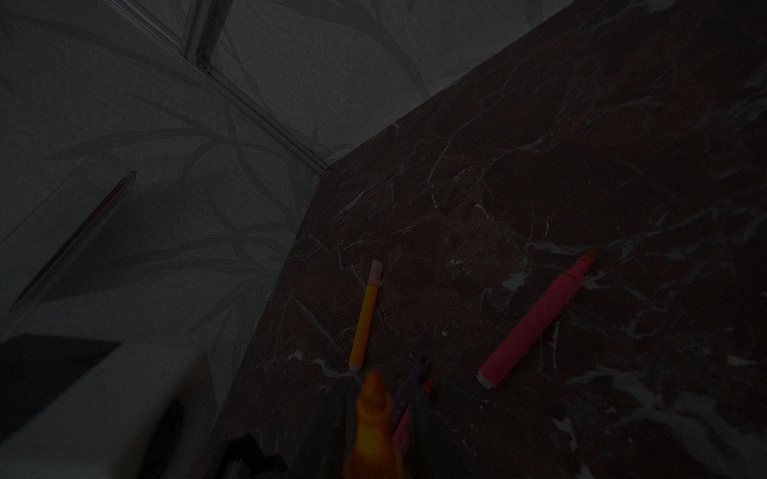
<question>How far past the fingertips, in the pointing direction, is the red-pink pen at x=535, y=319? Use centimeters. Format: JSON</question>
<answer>{"answer_cm": 9.0}</answer>
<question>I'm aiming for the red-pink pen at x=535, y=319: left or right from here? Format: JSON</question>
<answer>{"answer": "right"}</answer>
